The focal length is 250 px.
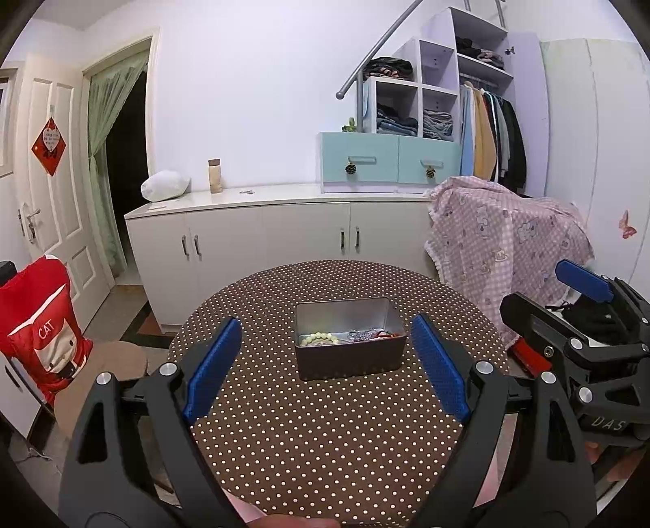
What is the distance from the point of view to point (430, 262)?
1.237 meters

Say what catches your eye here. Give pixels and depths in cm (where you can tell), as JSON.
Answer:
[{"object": "pink checked cloth", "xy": [508, 243], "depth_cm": 70.4}, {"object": "pale green bead bracelet", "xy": [320, 336]}, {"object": "grey metal tin", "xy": [349, 358], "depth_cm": 29.0}, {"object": "red cat cover", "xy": [41, 325]}, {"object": "bottle", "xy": [214, 176], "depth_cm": 126.8}, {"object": "round polka-dot table", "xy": [325, 439], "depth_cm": 22.0}]

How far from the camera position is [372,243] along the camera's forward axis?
3.813 feet

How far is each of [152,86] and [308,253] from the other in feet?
5.062

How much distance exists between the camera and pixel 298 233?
3.636ft

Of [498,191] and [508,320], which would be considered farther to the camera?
[498,191]

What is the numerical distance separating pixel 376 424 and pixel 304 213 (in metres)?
0.930

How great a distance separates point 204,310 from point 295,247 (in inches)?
28.13

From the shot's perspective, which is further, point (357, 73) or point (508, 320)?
point (357, 73)

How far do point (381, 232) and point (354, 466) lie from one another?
3.387 ft

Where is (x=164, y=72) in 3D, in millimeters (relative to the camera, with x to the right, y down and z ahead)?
(-1057, -1167, 1063)

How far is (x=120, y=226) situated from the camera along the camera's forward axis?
1847mm

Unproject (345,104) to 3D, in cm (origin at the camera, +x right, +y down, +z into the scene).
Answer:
(11.2, -86.9, 130.0)

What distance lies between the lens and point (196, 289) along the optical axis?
116.1 centimetres

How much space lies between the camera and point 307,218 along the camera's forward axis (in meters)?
1.086

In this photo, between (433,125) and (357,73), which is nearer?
(357,73)

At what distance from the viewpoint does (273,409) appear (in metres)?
0.257

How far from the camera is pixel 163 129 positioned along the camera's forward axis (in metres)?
1.226
